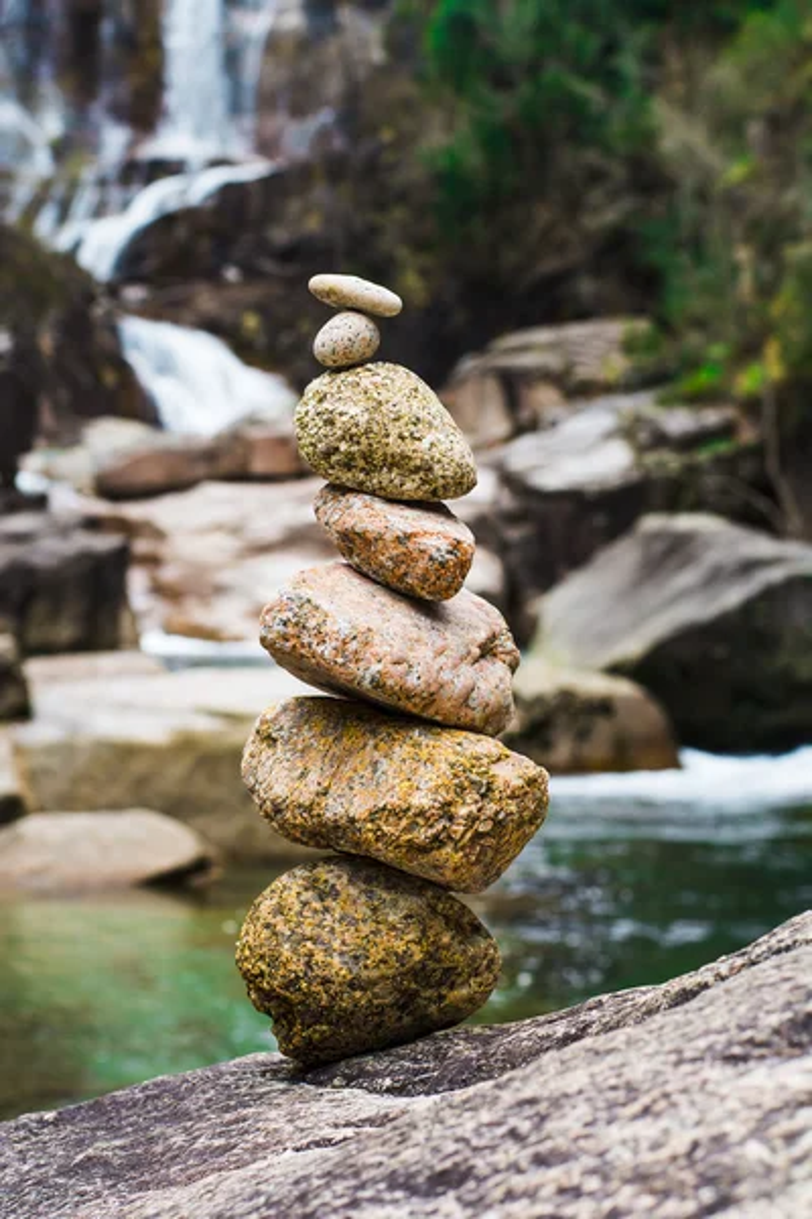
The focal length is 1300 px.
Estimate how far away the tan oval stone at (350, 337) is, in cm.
411.7
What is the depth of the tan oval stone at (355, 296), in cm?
418.8
